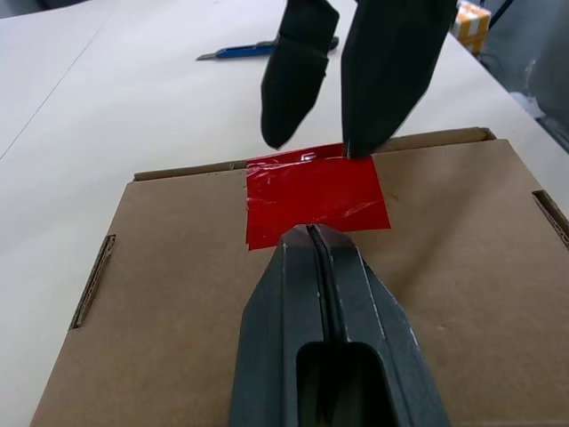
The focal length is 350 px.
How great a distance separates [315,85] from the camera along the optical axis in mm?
157

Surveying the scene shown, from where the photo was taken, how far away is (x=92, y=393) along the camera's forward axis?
3.49 inches

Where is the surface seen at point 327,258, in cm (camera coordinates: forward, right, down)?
(7.2, 0.9, 0.9)

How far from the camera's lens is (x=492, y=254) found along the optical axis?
0.10 meters

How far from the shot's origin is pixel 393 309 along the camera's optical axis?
64 millimetres

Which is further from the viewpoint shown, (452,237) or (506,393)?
(452,237)

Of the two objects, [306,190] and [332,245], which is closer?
[332,245]

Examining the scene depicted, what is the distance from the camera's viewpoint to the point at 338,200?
117mm

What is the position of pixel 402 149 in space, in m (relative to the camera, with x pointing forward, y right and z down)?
(0.131, 0.044, -0.025)

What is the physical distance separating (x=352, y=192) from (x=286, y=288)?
0.06 meters

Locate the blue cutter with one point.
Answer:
(259, 50)

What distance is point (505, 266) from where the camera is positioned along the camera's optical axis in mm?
93

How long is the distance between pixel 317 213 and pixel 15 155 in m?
0.36

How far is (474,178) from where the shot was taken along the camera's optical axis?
114 mm

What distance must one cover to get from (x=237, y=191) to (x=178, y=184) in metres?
0.03

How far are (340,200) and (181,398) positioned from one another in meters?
0.07

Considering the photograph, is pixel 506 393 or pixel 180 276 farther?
pixel 180 276

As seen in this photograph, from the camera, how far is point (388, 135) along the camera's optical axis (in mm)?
116

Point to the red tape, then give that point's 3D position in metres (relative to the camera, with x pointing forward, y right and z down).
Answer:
(313, 190), at (0.122, 0.010, -0.008)
